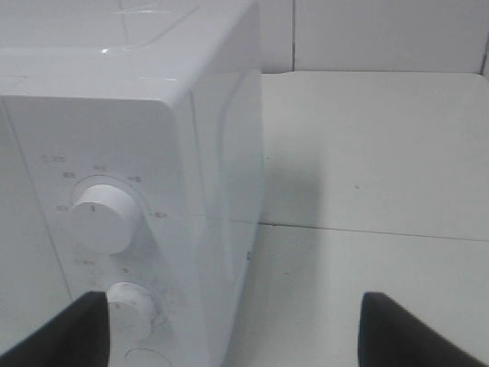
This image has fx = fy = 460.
Do we move right or left to line up with the round button @ (x=149, y=366)?
Answer:
left
In the wrist-mounted camera's picture, how far above or below the tool's aim does the round button @ (x=149, y=366) appear, in centimeters? Round it.
Answer:
down 16 centimeters
What's the distance from my viewpoint to the round button @ (x=149, y=366), in centimeters? Round it.
Answer:
34 centimeters
